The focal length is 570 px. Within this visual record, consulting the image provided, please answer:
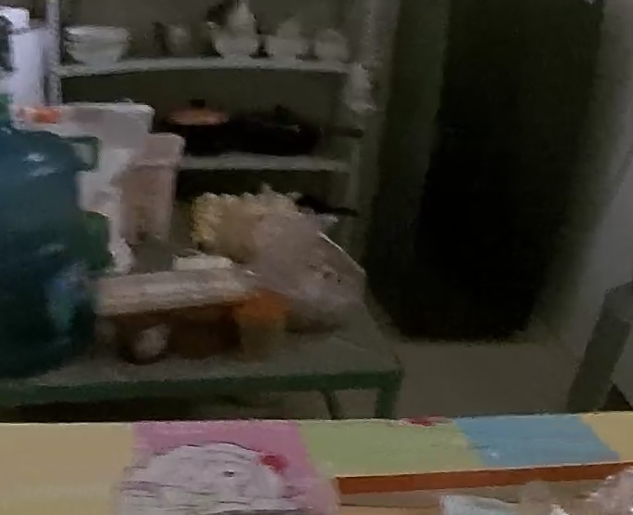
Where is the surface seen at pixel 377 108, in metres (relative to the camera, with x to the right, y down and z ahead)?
(0.240, -0.585, 2.158)

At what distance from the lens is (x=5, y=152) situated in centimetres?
78.6

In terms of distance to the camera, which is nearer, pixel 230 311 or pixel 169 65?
pixel 230 311

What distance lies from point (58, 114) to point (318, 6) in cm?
121.2

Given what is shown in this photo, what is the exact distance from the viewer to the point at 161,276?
0.96 meters

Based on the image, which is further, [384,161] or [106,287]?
[384,161]

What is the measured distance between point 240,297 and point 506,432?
594 millimetres

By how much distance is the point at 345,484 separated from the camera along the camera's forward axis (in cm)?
32.3

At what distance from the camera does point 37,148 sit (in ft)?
2.68

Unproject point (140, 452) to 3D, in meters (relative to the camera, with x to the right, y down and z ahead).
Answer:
(-0.122, 0.132, 0.365)

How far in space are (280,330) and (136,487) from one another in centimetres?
64.1

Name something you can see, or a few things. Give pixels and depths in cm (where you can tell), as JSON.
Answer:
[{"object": "dark fridge", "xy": [490, 123], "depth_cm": 177.2}, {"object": "blue water jug", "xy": [7, 244]}, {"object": "box", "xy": [490, 478], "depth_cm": 34.1}]

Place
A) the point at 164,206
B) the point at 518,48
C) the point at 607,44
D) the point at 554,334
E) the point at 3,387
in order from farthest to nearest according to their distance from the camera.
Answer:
1. the point at 554,334
2. the point at 607,44
3. the point at 518,48
4. the point at 164,206
5. the point at 3,387

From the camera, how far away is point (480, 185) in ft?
6.10

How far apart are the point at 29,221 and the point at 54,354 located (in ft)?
0.79

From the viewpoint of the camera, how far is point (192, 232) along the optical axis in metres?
1.42

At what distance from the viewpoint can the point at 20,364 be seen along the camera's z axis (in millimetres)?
869

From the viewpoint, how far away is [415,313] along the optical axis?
2.02m
